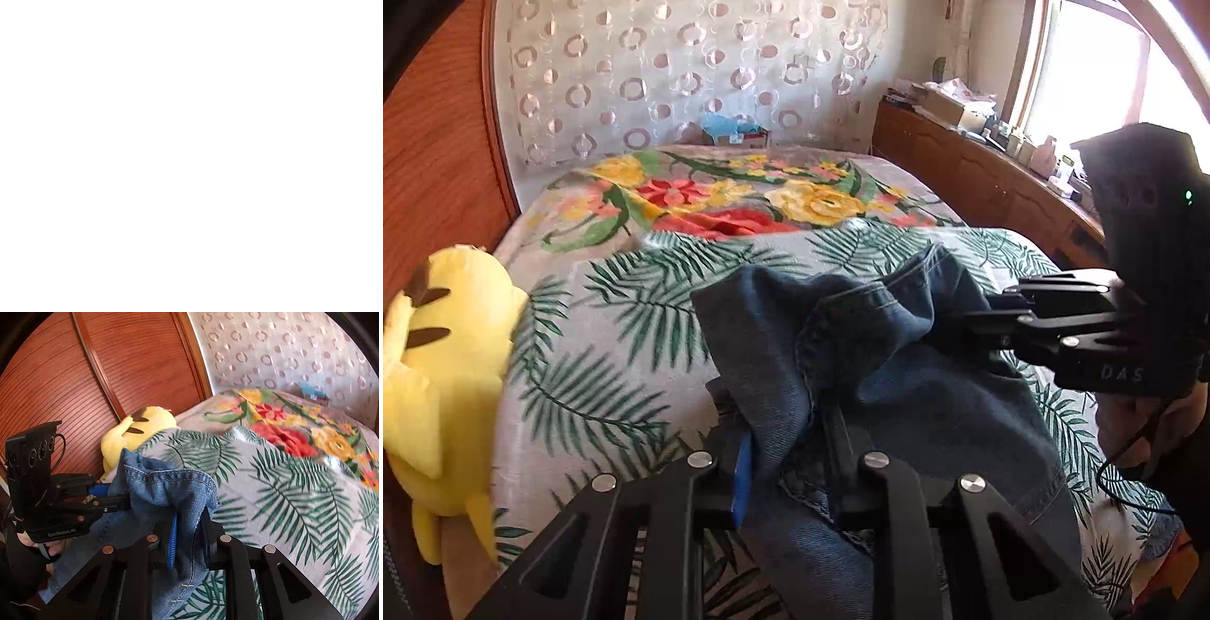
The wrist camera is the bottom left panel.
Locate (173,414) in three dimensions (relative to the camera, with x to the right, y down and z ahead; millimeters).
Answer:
(-85, -412, 927)

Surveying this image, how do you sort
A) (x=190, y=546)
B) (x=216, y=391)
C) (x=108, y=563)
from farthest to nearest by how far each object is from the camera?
(x=216, y=391) > (x=190, y=546) > (x=108, y=563)

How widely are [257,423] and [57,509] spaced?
853 mm

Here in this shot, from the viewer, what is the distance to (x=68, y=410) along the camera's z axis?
0.459 metres

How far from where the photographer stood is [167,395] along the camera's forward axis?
84.5cm

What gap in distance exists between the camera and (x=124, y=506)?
0.491ft

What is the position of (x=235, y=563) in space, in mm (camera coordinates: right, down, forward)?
(23, 40, 62)

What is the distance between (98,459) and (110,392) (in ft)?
1.093

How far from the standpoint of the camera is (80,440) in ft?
1.824

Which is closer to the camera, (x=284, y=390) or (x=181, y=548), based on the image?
(x=181, y=548)

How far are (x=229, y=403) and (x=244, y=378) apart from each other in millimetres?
1002

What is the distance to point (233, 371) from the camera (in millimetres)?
1490

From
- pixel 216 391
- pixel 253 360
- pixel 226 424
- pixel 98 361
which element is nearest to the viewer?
pixel 98 361

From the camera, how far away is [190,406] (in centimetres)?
102.2

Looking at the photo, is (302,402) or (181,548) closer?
(181,548)

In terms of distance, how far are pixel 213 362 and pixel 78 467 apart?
1.927m

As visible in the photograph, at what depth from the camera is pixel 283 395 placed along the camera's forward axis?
88.7 cm

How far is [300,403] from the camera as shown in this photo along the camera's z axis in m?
0.792

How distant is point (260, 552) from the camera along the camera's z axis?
72mm

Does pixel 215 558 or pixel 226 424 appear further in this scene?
pixel 226 424

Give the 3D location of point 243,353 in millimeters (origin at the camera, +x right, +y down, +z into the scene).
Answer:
(658, -1440, 1229)

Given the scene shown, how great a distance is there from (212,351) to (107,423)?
1.692 m

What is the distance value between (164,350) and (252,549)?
40.96 inches
